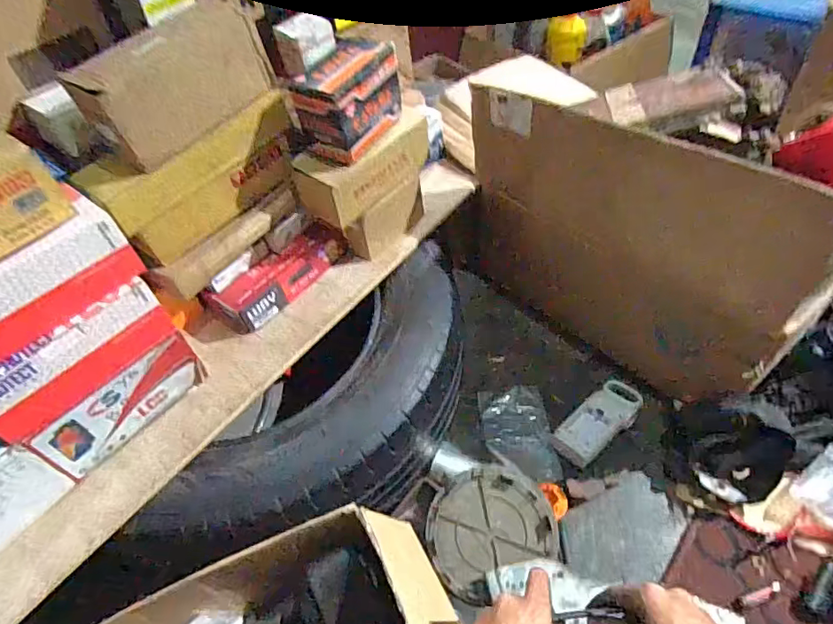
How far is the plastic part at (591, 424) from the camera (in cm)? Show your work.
Edge pixels: (561, 456), (634, 388)
Actual span ≈ 14.5 cm
Apparent span = sqrt((634 - 561)^2 + (456 - 388)^2) = 100 px
Focal length ≈ 520 px
Distance = focal length * actual span / apparent span = 520 * 14.5 / 100 = 75.4 cm
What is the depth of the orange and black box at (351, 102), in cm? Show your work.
Edge pixels: (344, 38), (344, 165)
Actual span ≈ 15.8 cm
Apparent span = 165 - 38 = 127 px
Distance = focal length * actual span / apparent span = 520 * 15.8 / 127 = 64.7 cm
